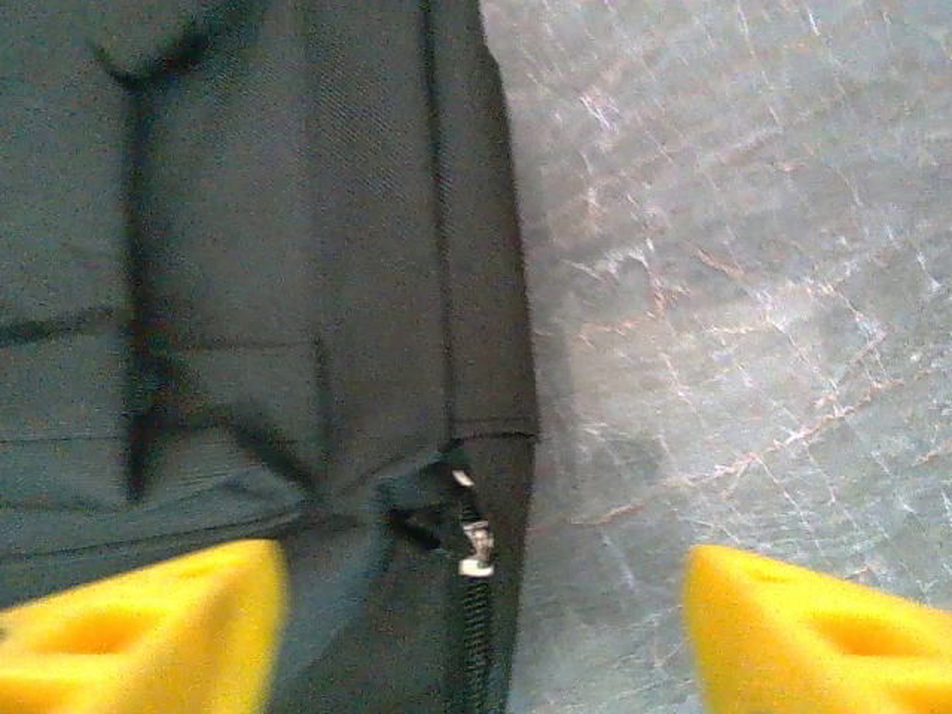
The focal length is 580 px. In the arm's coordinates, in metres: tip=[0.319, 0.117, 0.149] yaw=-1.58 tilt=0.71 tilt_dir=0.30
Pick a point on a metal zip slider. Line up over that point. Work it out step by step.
Metal zip slider: pixel (473, 542)
Spot straight below the gripper: (574, 516)
Gap right in the image ≈ -0.013 m
Gap up in the image ≈ 0.000 m
Image right, in the arm's axes = (cos(yaw), sin(yaw)) = (cos(-1.58), sin(-1.58)) = (-0.009, -1.000)
Image up, in the arm's axes = (-sin(yaw), cos(yaw)) = (1.000, -0.009)
Move = gap right * image right + gap up * image up = -0.013 * (-0.009, -1.000) + 0.000 * (1.000, -0.009) = (0.000, 0.013) m
New position = tip + move = (0.319, 0.117) + (0.000, 0.013) = (0.319, 0.130) m
Distance to move = sqrt(0.000^2 + 0.013^2) = 0.013 m
Lined up to begin with (within 0.02 m)? 0.013 < 0.02, so yes
